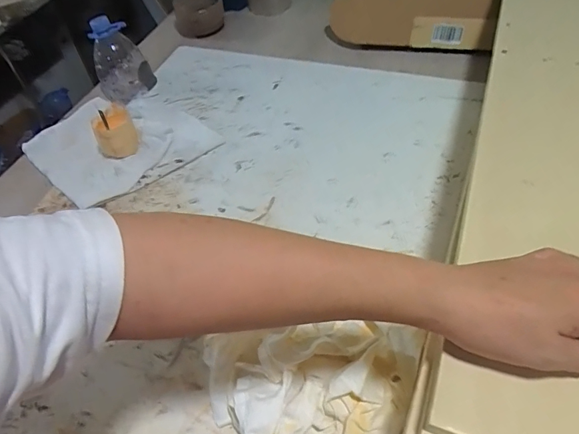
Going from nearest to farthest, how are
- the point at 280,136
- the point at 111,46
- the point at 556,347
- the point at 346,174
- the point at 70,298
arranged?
the point at 70,298 → the point at 556,347 → the point at 346,174 → the point at 280,136 → the point at 111,46

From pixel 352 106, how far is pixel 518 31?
9.52 inches

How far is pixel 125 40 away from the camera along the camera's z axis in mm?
744

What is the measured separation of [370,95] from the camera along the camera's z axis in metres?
0.710

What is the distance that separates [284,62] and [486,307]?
0.668m

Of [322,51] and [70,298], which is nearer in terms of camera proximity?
[70,298]

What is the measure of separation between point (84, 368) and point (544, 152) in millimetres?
511

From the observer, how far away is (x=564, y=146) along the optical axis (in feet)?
1.307

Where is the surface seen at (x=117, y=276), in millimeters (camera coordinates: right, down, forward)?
(-86, 30, 202)

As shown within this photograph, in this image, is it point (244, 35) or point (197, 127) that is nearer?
point (197, 127)

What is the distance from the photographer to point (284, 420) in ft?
1.105

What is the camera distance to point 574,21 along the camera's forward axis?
1.724ft

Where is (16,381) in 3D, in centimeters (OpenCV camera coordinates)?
(-12.0, 7.2, 17.4)

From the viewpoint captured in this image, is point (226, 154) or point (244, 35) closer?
point (226, 154)

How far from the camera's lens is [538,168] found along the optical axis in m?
0.383

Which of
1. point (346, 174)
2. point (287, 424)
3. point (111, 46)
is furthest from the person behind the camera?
point (111, 46)

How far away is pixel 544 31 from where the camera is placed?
1.689ft

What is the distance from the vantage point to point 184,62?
0.797 metres

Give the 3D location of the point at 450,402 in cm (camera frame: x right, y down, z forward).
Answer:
(9.6, 11.2, 25.2)

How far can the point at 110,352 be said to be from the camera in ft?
1.477

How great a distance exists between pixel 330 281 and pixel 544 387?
0.149 meters

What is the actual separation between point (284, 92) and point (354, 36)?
296mm

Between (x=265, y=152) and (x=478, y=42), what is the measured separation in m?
0.438
